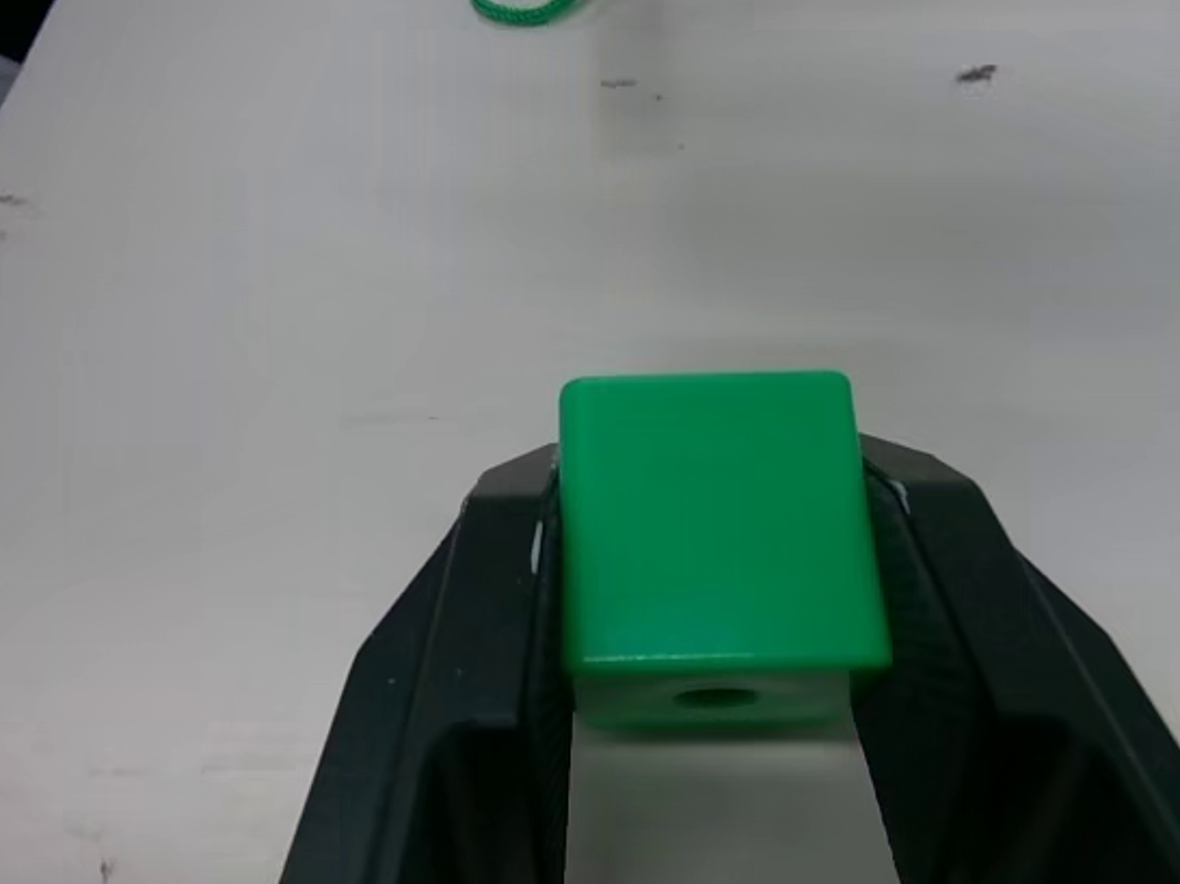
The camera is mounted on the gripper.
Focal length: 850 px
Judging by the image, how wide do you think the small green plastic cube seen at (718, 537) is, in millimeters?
roughly 27 millimeters

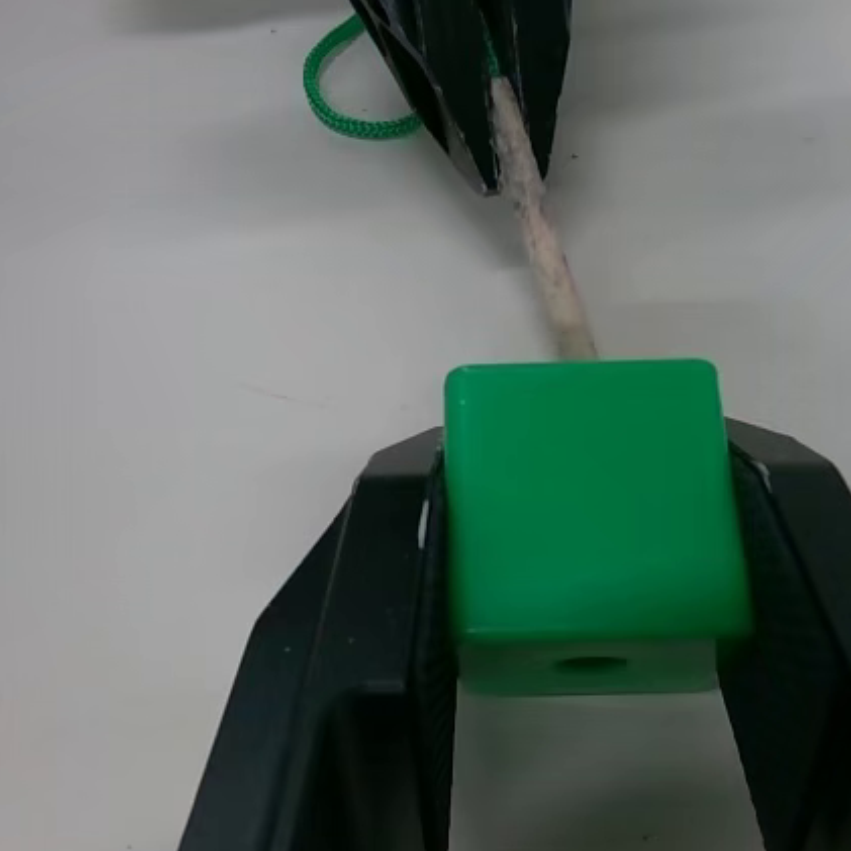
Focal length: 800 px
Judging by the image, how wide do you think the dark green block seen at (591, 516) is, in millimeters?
roughly 27 millimeters

